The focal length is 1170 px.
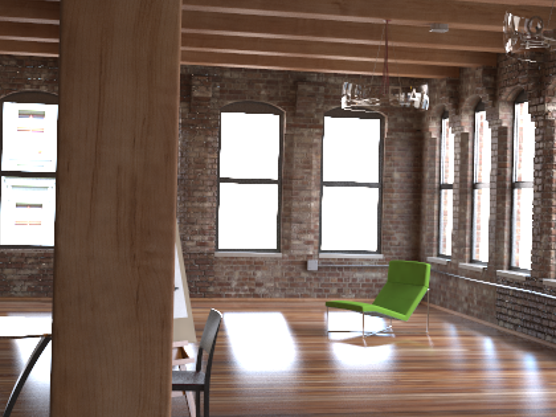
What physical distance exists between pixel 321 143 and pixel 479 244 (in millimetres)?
3252

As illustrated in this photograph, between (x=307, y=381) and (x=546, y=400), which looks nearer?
(x=546, y=400)

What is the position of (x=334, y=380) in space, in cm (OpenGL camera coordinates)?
(46, -140, -955)

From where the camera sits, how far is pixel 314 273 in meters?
16.9

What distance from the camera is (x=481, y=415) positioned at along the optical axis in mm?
8057

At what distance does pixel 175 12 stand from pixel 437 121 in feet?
45.7

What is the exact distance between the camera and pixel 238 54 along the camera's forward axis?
1481cm

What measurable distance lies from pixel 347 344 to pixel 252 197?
17.6 feet

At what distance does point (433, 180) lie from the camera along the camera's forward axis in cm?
1668

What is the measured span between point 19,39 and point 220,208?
4.60m

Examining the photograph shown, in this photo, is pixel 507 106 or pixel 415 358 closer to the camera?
pixel 415 358

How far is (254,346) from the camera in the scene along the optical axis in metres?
11.7

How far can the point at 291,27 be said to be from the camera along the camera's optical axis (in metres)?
11.9

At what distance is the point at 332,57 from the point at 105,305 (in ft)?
35.9

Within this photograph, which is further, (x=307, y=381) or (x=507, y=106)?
(x=507, y=106)

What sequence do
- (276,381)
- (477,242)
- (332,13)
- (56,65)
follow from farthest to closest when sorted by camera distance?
(56,65) > (477,242) > (332,13) > (276,381)

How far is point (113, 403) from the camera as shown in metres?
2.97

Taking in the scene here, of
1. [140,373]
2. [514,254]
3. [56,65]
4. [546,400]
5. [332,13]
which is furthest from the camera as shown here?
[56,65]

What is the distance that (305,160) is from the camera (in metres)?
16.9

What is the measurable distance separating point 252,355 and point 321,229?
245 inches

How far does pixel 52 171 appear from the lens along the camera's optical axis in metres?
16.5

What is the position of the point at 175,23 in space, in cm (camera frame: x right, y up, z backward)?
(-25, 46, -298)

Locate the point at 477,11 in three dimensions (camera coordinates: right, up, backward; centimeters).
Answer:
(184, 183, -1071)
